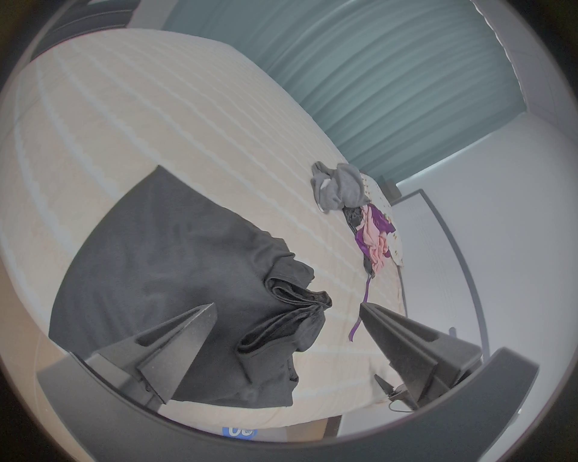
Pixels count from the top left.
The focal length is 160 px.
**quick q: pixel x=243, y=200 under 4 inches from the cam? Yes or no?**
no

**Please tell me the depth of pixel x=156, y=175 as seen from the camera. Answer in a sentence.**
Relative to the camera, pixel x=156, y=175 sits at a depth of 5.8 inches.

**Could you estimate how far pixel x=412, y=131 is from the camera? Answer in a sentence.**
The estimated depth of pixel x=412, y=131 from the camera is 41.9 inches.

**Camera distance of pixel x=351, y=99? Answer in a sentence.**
From the lens, pixel x=351, y=99 is about 41.7 inches away.

